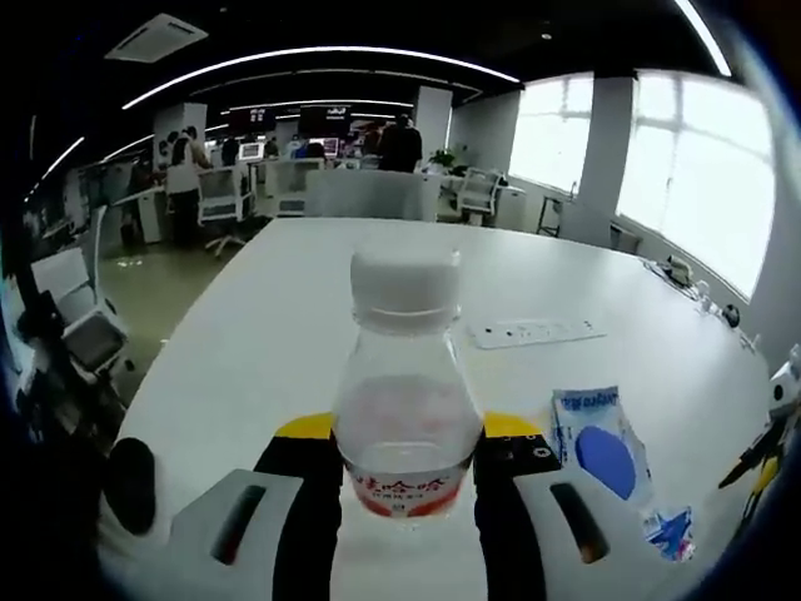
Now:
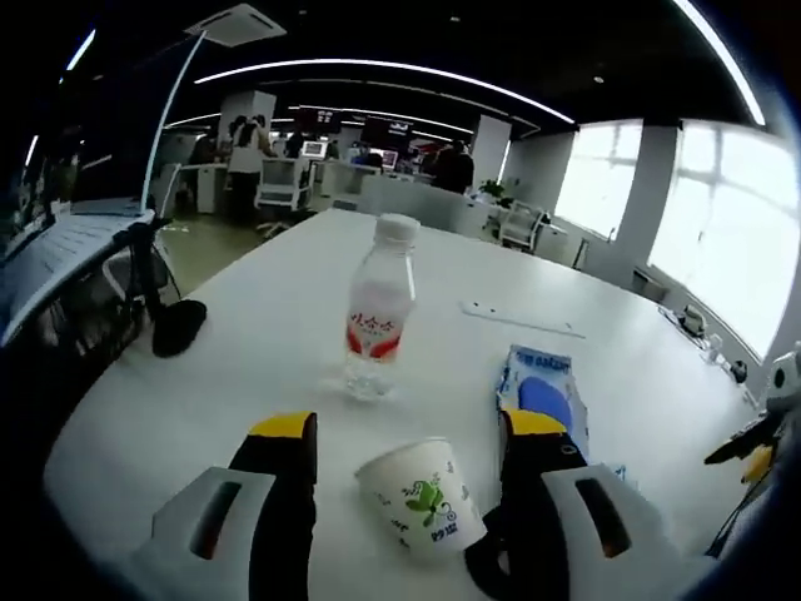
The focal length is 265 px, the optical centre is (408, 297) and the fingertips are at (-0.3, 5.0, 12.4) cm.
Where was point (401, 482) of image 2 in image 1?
out of view
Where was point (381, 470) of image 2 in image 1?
out of view
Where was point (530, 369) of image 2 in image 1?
[579, 416]
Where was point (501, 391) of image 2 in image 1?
[561, 461]
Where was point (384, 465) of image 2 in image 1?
out of view
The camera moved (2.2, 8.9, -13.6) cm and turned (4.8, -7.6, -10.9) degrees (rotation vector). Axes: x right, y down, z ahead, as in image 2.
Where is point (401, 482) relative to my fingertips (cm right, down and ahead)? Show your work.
Same point in image 1: out of view, so can't triangulate
Depth ≈ 13.0 cm
Right of the camera ≈ -0.4 cm
Down from the camera ≈ 11.0 cm
Offset = (right, down, depth) - fingertips = (-0.4, 11.0, 13.0) - (-0.3, 5.0, 12.4) = (-0.1, 6.0, 0.6) cm
Would the fingertips close on that exact spot? no
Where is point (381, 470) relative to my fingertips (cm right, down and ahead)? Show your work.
Same point in image 1: out of view, so can't triangulate
Depth ≈ 13.7 cm
Right of the camera ≈ -1.7 cm
Down from the camera ≈ 10.6 cm
Offset = (right, down, depth) - fingertips = (-1.7, 10.6, 13.7) - (-0.3, 5.0, 12.4) = (-1.4, 5.6, 1.3) cm
Would the fingertips close on that exact spot? no
